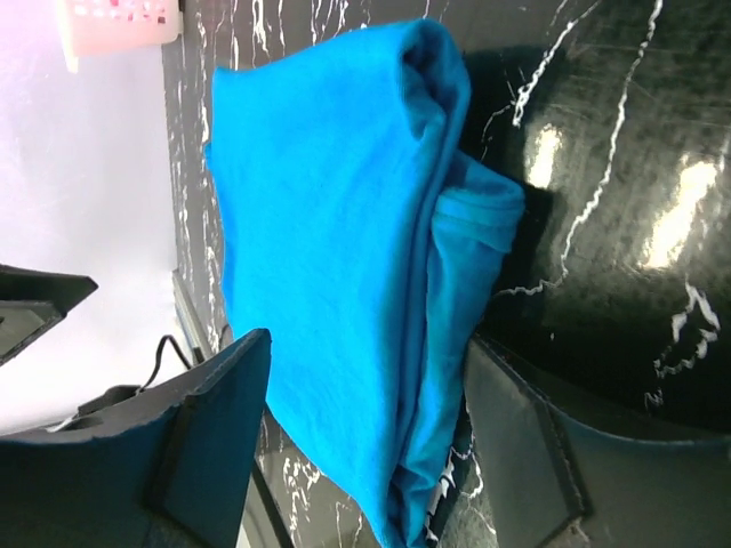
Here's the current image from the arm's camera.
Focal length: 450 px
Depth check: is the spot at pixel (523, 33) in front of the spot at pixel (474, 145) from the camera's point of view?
yes
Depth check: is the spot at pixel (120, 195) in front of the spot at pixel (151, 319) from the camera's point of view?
yes
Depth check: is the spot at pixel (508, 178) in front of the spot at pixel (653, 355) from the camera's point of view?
no
